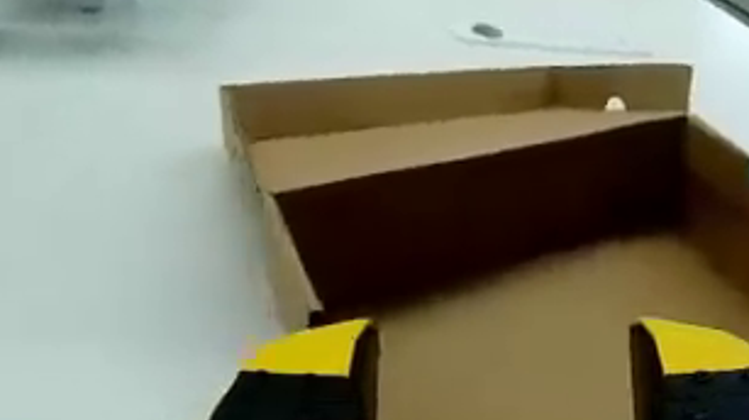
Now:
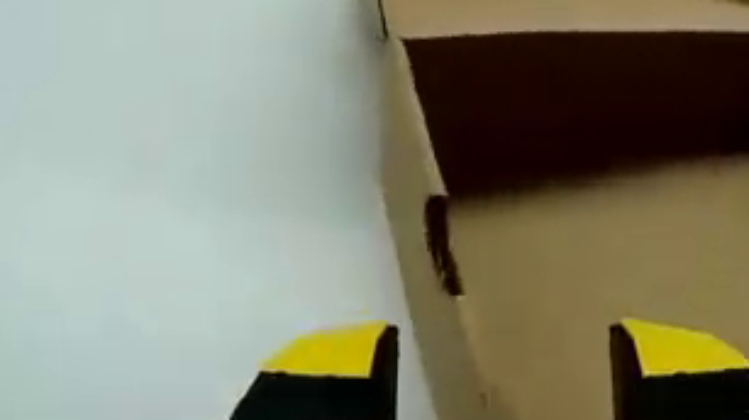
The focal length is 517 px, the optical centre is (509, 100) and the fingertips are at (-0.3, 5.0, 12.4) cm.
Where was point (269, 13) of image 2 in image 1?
[151, 177]
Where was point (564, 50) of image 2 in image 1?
[418, 181]
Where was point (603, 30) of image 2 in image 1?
[452, 158]
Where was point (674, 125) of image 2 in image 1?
[527, 228]
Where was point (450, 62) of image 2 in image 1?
[317, 207]
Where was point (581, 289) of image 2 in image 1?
[465, 384]
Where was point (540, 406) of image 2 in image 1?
out of view
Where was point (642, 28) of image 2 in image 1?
[488, 149]
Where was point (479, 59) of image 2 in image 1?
[343, 201]
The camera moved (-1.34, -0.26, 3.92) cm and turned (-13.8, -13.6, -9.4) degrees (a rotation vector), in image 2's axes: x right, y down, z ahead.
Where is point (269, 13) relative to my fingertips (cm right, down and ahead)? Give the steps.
Match in image 1: (151, 177)
Lens distortion: too large to triangulate
Depth ≈ 28.8 cm
Right of the camera ≈ -14.6 cm
Down from the camera ≈ -5.3 cm
From the fingertips = (right, down, depth) − fingertips = (-14.6, -5.3, 28.8) − (-0.3, 5.0, 12.4) = (-14.3, -10.3, 16.4) cm
Between the fingers? no
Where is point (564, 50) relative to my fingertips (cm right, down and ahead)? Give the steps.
Match in image 1: (418, 181)
Lens distortion: too large to triangulate
Depth ≈ 21.2 cm
Right of the camera = (x − centre x) × depth / focal length = (564 − 509) × 21.2 / 517 = 2.3 cm
Down from the camera = (y − centre y) × depth / focal length = (50 − 100) × 21.2 / 517 = -2.1 cm
From the fingertips = (right, down, depth) − fingertips = (2.3, -2.1, 21.2) − (-0.3, 5.0, 12.4) = (2.6, -7.1, 8.8) cm
Between the fingers? no
